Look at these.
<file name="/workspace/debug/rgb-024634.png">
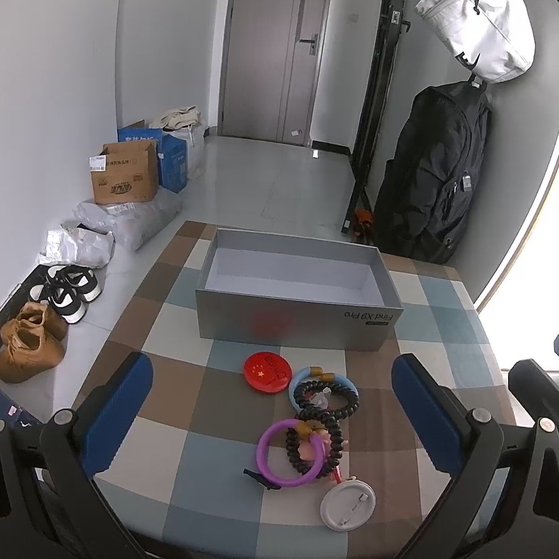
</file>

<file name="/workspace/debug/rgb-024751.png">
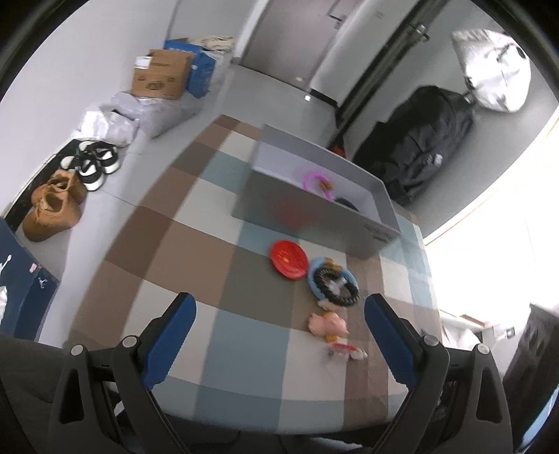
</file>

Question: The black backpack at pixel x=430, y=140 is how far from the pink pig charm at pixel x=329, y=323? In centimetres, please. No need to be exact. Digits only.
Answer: 50

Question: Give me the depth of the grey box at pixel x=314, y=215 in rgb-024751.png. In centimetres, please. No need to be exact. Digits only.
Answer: 20

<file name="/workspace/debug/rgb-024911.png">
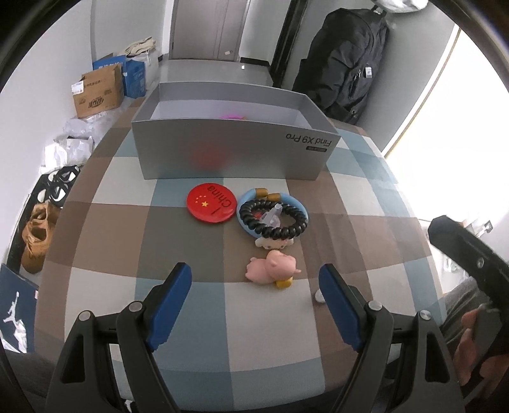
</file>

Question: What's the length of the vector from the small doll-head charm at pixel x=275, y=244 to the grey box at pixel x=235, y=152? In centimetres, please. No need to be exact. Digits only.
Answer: 8

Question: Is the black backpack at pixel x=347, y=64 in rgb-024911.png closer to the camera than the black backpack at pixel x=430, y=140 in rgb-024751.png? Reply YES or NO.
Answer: YES

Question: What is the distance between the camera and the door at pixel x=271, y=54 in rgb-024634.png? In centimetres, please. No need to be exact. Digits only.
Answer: 179

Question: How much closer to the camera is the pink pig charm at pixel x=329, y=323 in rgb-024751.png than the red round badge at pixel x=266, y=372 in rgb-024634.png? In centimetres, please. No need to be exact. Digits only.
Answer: 6

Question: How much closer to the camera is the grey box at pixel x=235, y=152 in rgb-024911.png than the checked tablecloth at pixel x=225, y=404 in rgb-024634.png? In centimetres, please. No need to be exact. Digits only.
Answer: 5

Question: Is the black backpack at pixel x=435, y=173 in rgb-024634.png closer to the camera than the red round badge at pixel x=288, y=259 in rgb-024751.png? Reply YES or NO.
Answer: NO

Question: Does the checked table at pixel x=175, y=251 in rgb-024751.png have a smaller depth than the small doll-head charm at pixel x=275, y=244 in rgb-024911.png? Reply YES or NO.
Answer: NO

